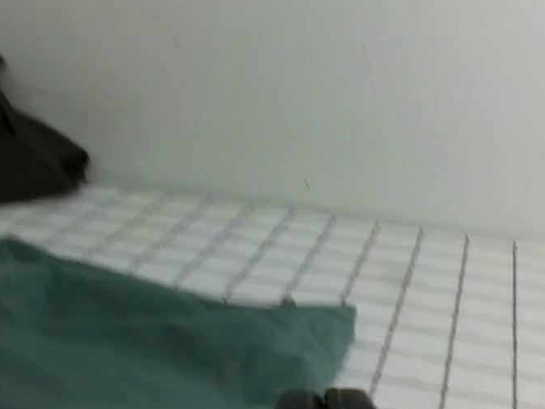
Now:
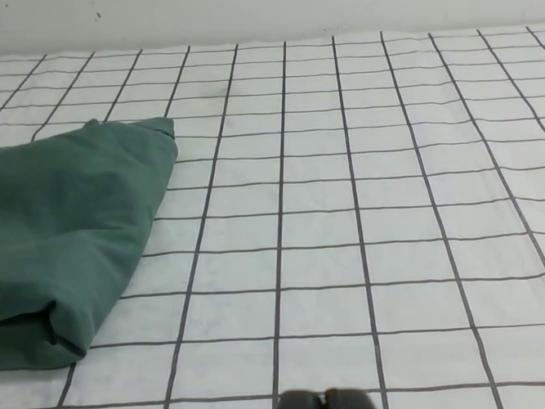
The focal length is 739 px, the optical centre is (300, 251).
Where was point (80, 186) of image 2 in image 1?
[267, 358]
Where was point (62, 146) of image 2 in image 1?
[262, 322]
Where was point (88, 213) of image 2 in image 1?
[269, 387]
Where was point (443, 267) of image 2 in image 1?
out of view
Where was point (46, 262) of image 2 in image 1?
out of view
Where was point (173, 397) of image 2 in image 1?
out of view
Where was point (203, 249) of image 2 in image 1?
out of view
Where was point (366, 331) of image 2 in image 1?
out of view
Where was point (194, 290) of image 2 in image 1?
out of view
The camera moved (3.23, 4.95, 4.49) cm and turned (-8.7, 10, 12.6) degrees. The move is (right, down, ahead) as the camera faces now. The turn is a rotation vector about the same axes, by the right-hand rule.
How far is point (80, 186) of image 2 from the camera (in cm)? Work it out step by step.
Match in image 1: (267, 358)
Lens distortion: small
Corrected for the turn = (267, 358) rotated by (8.7, -10, -12.6) degrees = (150, 266)
Disparity in y = 266 - 186 = 80 px
Pixels from centre = 266 - 251 = 15 px
Depth = (focal length * move down - pixels from centre * move ahead) / disparity = (739 * 4.95 - 15 * 4.49) / 80 = (3658.05 - 67.35) / 80 = 3590.7 / 80 = 44.9 cm
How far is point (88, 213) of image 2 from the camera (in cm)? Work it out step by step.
Match in image 1: (269, 387)
Lens distortion: small
Corrected for the turn = (269, 387) rotated by (8.7, -10, -12.6) degrees = (159, 293)
Disparity in y = 293 - 213 = 80 px
Pixels from centre = 293 - 251 = 42 px
Depth = (focal length * move down - pixels from centre * move ahead) / disparity = (739 * 4.95 - 42 * 4.49) / 80 = (3658.05 - 188.58) / 80 = 3469.47 / 80 = 43.4 cm
